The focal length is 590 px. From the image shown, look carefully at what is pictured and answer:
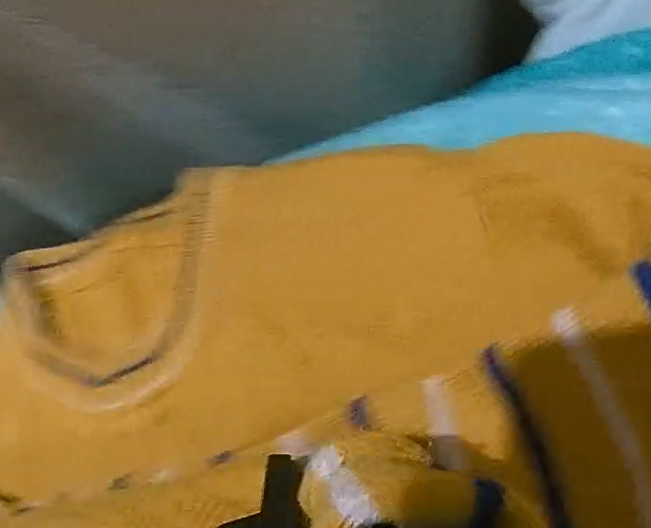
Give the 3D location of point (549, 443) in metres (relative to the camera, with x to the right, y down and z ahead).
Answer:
(0.048, 0.037, 0.114)

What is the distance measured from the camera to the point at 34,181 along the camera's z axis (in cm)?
26.2

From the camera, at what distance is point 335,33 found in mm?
200

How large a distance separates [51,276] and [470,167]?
0.566ft

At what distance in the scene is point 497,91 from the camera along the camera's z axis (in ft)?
0.524

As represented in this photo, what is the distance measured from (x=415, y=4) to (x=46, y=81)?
0.467 ft

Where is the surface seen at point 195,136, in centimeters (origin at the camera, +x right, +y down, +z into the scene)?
(-5.5, -5.6, 24.5)

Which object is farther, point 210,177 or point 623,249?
point 210,177

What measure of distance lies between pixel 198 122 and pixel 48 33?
0.076 m

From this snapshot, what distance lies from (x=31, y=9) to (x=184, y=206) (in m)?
0.090

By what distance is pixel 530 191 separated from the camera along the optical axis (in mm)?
132

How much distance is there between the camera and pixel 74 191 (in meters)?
0.272

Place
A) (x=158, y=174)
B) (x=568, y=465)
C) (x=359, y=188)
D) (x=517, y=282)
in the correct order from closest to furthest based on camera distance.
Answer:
(x=568, y=465)
(x=517, y=282)
(x=359, y=188)
(x=158, y=174)

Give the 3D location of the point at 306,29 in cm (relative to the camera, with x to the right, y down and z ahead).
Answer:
(-0.7, -8.4, 19.7)

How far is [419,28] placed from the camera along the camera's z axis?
20.4 centimetres

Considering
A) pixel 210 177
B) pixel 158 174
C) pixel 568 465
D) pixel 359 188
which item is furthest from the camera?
pixel 158 174

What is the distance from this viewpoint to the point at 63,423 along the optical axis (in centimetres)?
19.4

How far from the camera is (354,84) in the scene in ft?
0.732

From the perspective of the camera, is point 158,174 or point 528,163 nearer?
point 528,163

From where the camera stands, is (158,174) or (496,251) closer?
(496,251)

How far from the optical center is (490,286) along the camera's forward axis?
134 millimetres

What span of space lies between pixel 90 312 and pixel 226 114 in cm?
9.6

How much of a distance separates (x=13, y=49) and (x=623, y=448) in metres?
0.226
